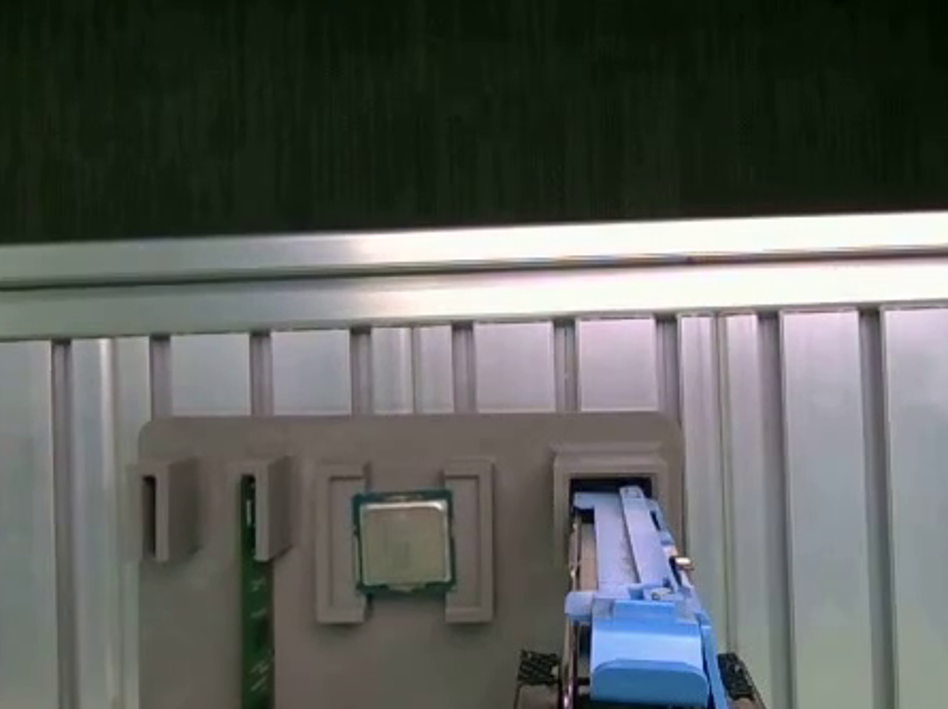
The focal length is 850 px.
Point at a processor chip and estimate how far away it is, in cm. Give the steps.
Location: (405, 543)
Edge pixels: (401, 492), (406, 592)
Size in the image = sqrt((406 - 401)**2 + (592 - 492)**2) = 100 px
Actual size ~ 3.7 cm
Distance = focal length * actual size / size in the image = 850 * 3.7 / 100 = 31.4 cm
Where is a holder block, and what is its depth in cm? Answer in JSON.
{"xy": [201, 663], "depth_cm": 31.6}
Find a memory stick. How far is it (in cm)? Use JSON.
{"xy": [252, 641], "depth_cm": 30.0}
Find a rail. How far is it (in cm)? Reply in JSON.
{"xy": [635, 641], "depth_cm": 13.8}
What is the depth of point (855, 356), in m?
0.33
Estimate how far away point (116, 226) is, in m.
1.15
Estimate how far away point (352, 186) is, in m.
1.15
